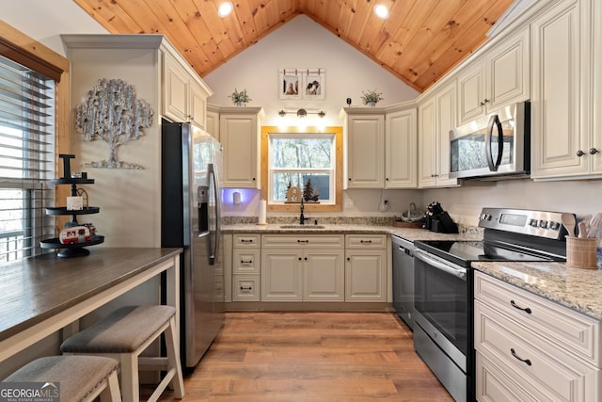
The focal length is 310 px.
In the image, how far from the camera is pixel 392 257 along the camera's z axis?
3.27m

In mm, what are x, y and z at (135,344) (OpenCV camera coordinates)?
(-750, 650, 1413)

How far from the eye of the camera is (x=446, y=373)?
1.98 metres

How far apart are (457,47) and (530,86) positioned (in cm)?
139

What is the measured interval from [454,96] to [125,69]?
257cm

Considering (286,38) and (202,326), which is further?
(286,38)

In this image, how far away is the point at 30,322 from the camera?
0.93 meters

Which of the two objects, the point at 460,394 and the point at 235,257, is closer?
the point at 460,394

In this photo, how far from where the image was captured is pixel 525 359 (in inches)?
53.1

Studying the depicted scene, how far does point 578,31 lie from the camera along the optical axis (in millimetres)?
1497

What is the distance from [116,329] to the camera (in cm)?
149

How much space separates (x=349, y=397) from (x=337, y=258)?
59.3 inches

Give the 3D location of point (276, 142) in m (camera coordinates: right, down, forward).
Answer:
(-0.32, -0.75, 4.02)

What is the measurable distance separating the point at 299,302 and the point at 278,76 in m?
2.74

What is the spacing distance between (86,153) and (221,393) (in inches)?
71.4

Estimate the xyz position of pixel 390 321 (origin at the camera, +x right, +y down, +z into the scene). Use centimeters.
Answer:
(90, 120, 310)

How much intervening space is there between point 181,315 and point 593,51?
108 inches

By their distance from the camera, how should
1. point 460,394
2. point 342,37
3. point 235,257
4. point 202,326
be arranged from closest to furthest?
point 460,394 → point 202,326 → point 235,257 → point 342,37

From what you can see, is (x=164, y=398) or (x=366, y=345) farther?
(x=366, y=345)

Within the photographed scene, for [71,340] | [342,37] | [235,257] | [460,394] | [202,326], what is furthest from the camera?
[342,37]

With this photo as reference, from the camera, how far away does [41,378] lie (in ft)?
3.61

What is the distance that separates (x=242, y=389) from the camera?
2023 millimetres

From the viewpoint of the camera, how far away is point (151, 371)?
2053 mm
